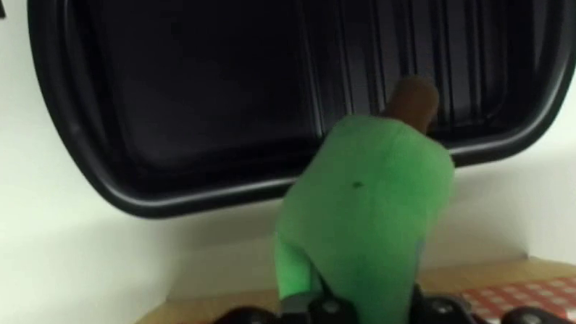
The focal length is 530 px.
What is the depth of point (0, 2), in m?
0.274
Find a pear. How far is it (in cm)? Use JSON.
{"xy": [367, 184], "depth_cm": 15.2}
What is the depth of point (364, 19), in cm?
26.9
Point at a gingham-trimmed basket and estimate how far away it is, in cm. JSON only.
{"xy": [571, 299], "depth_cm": 23.3}
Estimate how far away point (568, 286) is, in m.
0.255
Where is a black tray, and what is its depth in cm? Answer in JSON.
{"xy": [201, 61], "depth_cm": 28.0}
